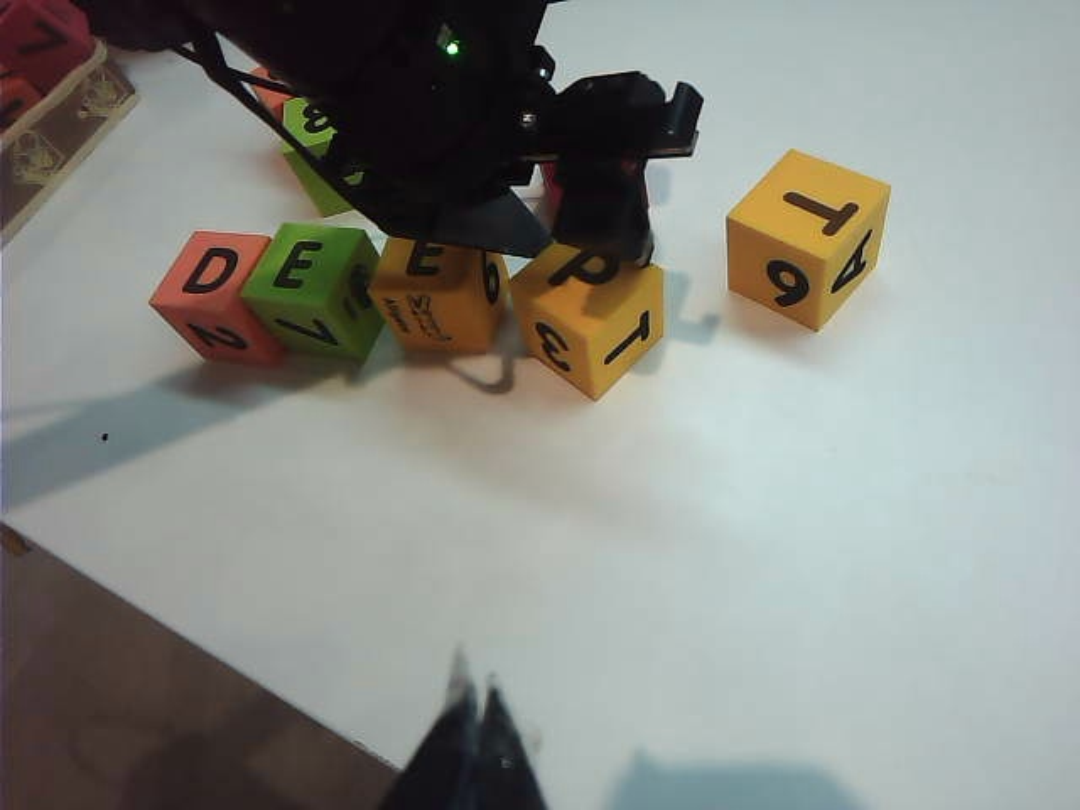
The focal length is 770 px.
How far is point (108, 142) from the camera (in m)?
0.587
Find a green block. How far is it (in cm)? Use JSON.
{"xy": [306, 287], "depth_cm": 37.6}
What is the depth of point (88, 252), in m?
0.517
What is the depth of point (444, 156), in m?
0.257
